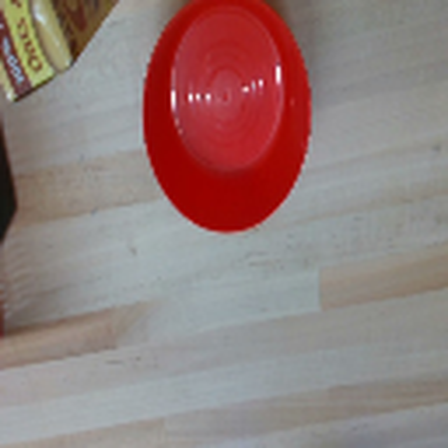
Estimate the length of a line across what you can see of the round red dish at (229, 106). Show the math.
Physical size ≈ 12.4 cm
Edge pixels: (145, 115), (309, 115)
Size in pixels = 309 − 145 = 164 px
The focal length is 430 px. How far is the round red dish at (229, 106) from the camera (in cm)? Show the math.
Distance from the camera = focal length × physical size ÷ size in pixels = 430 × 12.4 ÷ 164 = 32.5 cm
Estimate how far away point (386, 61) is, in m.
0.344
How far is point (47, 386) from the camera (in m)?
0.444
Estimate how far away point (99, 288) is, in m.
0.406
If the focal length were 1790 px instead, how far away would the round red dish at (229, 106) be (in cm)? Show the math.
Distance from the camera = focal length × physical size ÷ size in pixels = 1790 × 12.4 ÷ 164 = 135.3 cm
